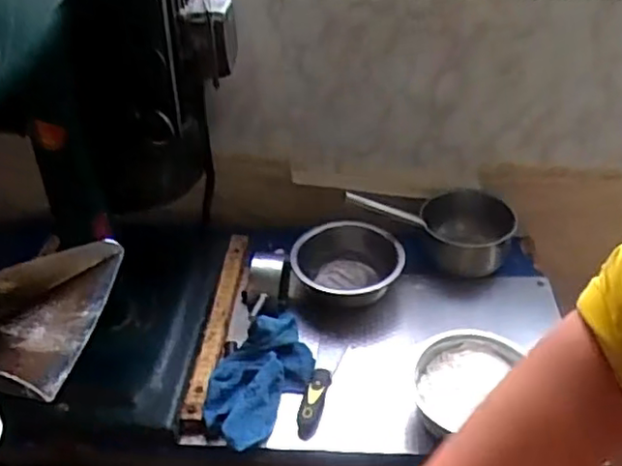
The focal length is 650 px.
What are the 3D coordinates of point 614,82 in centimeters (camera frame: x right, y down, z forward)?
(50.7, -25.1, 106.4)

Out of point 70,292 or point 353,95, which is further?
point 353,95

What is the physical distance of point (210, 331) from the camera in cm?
99.0

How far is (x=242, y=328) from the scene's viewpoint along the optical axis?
1.078 metres

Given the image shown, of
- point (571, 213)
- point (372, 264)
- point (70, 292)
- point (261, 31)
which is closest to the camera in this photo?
point (70, 292)

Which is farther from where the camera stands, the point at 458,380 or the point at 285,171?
the point at 285,171

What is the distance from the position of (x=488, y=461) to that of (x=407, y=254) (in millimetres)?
746

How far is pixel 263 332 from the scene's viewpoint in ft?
3.072

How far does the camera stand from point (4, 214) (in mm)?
1446

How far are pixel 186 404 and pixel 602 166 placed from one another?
2.815 ft

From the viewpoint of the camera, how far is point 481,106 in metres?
1.242

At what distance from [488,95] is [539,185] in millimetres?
197

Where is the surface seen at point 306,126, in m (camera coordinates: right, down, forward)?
(-0.009, -0.204, 1.235)

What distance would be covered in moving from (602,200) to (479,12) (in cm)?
46.6

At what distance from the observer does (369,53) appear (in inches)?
43.28

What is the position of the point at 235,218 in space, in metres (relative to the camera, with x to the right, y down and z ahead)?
(-0.136, -0.025, 1.172)

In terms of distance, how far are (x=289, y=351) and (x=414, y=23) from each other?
22.18 inches

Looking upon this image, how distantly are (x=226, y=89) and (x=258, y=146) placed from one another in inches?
6.70

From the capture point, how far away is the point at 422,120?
1269mm

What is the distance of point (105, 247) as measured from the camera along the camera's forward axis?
0.582 metres

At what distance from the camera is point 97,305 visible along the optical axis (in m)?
0.541

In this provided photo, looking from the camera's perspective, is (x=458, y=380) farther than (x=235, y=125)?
No

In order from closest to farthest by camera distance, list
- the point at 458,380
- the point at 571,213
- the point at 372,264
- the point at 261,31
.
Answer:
the point at 458,380 → the point at 261,31 → the point at 372,264 → the point at 571,213
